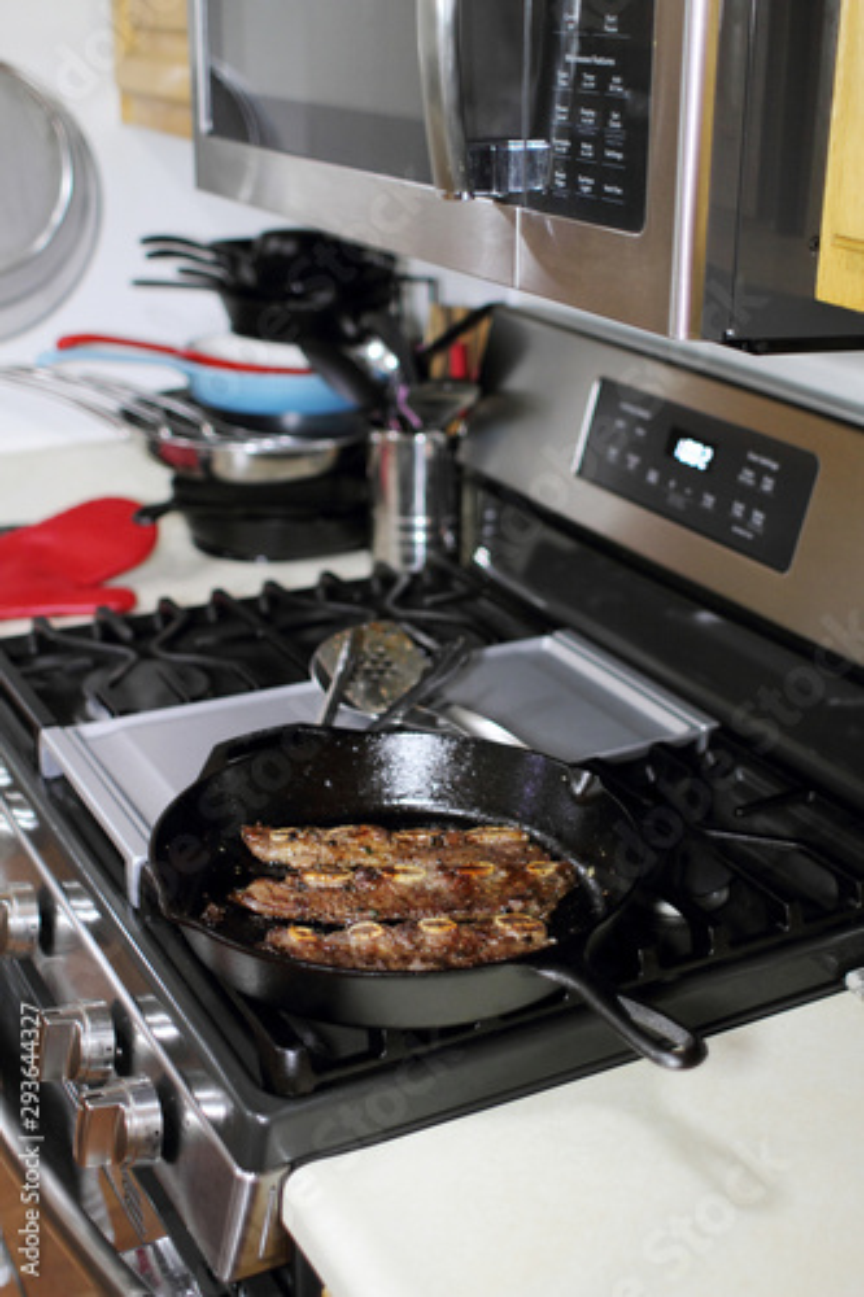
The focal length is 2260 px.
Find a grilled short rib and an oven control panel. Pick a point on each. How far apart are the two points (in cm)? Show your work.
Grilled short rib: at (387, 846), depth ≈ 149.3 cm
Oven control panel: at (699, 470), depth ≈ 171.7 cm
Gap across the image ≈ 35.3 cm
Depth gap = 171.7 − 149.3 = 22.4 cm
Total distance = √(gap across the image² + depth gap²) = √(35.3² + 22.4²) = 41.8 cm
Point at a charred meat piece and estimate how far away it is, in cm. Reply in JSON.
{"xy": [411, 891], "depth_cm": 144.1}
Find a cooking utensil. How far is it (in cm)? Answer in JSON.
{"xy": [406, 800], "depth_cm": 157.0}
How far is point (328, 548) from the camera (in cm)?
214.3
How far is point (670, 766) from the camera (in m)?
1.612
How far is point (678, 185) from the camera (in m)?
1.321
